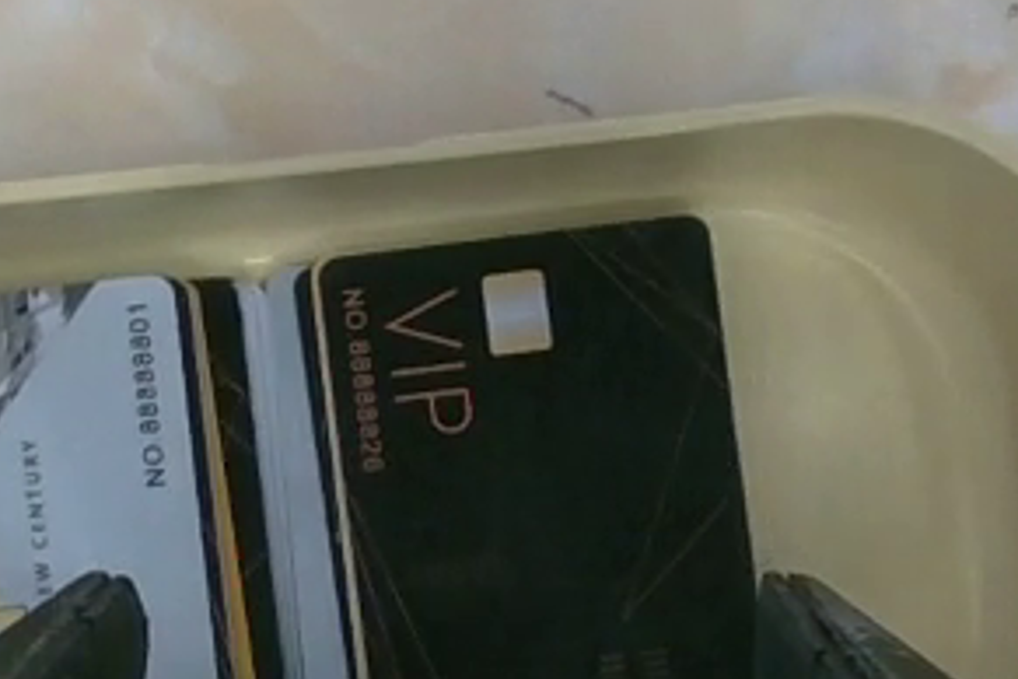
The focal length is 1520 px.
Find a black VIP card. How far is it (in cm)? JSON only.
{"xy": [526, 439], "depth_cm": 20.5}
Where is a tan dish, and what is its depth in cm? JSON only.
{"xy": [918, 299], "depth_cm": 21.6}
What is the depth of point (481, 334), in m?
0.205
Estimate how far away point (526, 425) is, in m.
0.205
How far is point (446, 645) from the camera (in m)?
0.203
